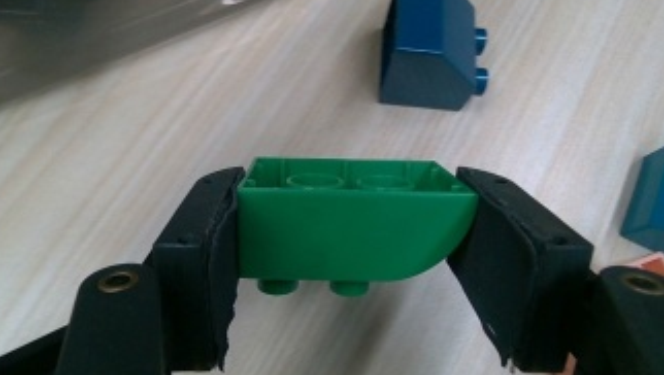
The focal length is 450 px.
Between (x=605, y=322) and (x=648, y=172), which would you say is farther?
(x=648, y=172)

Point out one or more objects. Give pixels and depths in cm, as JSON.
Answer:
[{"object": "green brick", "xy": [343, 221], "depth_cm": 8.1}, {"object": "dark blue brick", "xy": [429, 36], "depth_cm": 13.1}]

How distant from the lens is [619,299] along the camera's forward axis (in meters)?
0.064

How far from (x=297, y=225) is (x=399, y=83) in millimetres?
80

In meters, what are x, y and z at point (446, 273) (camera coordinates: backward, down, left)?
(-0.141, 0.026, -0.035)

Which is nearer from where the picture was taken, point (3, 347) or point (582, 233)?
point (3, 347)

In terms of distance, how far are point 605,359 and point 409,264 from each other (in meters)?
0.033

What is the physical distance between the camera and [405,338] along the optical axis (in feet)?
0.440

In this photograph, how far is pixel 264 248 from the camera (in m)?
0.084

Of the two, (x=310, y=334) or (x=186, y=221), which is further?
(x=310, y=334)

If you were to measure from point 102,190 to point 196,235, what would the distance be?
0.090m

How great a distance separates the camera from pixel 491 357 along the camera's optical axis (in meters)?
0.134

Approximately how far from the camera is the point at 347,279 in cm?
8.4

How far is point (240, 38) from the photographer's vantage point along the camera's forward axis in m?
0.163

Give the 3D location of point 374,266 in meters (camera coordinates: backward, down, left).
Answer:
(-0.083, 0.015, -0.008)

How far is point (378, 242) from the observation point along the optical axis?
0.270ft

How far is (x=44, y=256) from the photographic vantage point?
135 millimetres

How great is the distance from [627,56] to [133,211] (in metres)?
0.185
